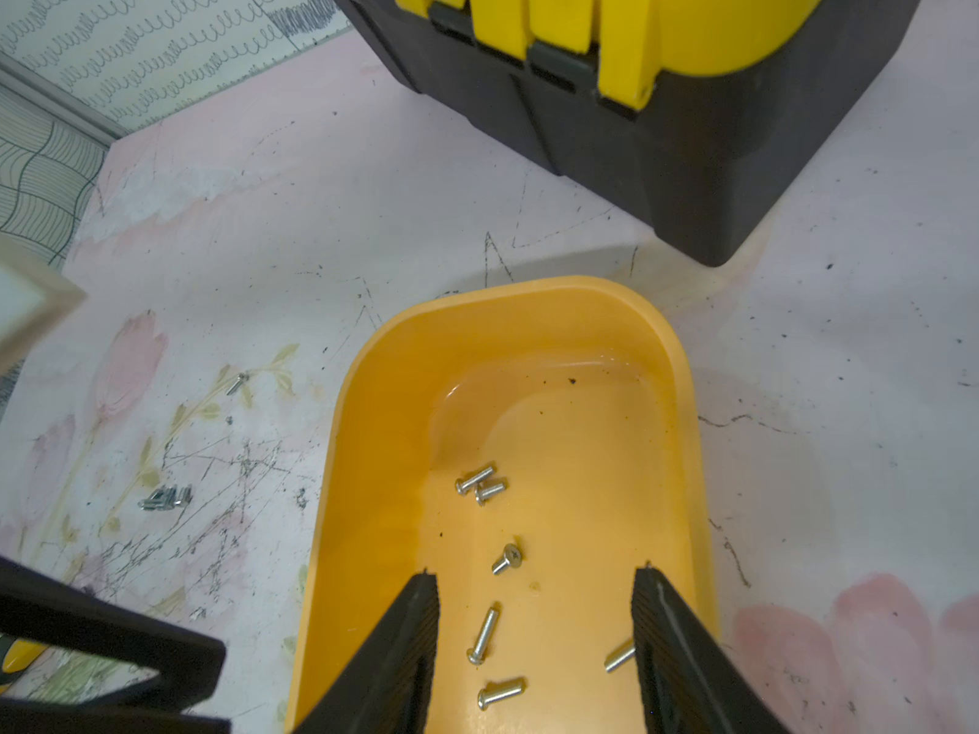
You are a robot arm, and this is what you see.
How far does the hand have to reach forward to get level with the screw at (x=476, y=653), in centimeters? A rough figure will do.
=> 6 centimeters.
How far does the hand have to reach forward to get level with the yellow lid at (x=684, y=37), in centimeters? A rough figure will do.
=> 5 centimeters.
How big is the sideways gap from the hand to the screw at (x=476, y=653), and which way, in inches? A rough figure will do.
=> Left 1 inch.
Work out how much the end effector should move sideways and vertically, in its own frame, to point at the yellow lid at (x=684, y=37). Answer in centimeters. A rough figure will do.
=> Move the gripper 3 centimeters to the right and 11 centimeters up.
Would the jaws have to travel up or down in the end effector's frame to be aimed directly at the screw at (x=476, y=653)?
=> To aim directly at the screw at (x=476, y=653), the end effector must shift, in its own frame, down.
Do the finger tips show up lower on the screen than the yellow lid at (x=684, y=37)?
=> Yes.
